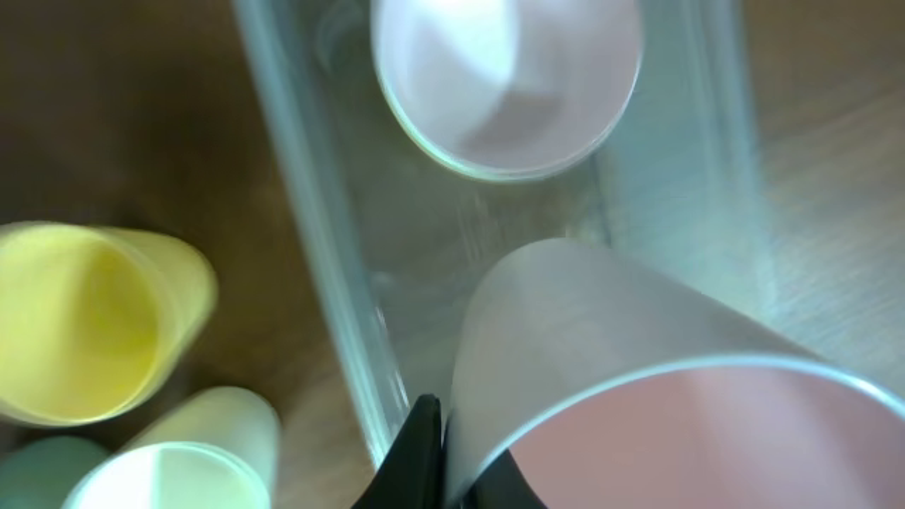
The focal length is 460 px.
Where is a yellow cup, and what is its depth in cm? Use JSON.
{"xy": [108, 289], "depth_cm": 22.1}
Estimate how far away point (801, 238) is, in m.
0.312
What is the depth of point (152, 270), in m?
0.178
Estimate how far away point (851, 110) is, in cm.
30.4
